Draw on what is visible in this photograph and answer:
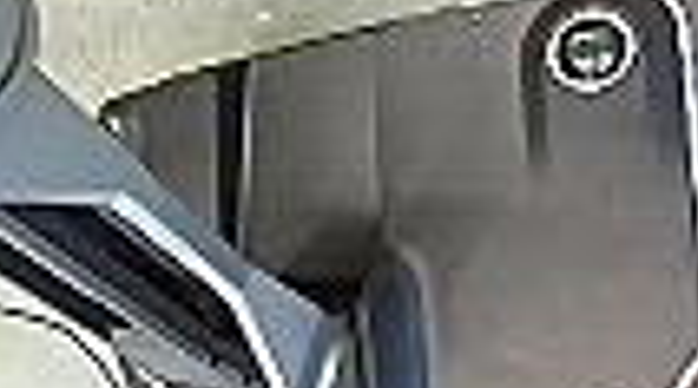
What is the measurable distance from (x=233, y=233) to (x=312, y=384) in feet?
0.77

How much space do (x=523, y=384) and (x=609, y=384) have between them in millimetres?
56

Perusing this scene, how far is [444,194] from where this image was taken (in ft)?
1.51

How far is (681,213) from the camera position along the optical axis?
380mm

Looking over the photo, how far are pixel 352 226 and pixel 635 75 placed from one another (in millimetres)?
261

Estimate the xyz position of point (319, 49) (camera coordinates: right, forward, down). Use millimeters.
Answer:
(-30, 595, -147)

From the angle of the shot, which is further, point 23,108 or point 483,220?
point 483,220

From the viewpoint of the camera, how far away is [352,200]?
54.4cm

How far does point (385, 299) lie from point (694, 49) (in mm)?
268

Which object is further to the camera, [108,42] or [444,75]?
[108,42]

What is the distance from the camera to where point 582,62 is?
0.39 metres

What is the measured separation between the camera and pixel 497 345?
0.44m

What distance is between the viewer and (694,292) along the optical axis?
1.238 feet

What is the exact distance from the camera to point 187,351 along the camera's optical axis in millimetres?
381

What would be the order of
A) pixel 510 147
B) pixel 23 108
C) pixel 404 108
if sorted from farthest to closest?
pixel 404 108
pixel 510 147
pixel 23 108

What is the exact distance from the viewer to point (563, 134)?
414 mm

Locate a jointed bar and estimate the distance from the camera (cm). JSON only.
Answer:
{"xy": [187, 246], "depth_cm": 32.1}

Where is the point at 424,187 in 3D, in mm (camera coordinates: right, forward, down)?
(59, 467, -5)
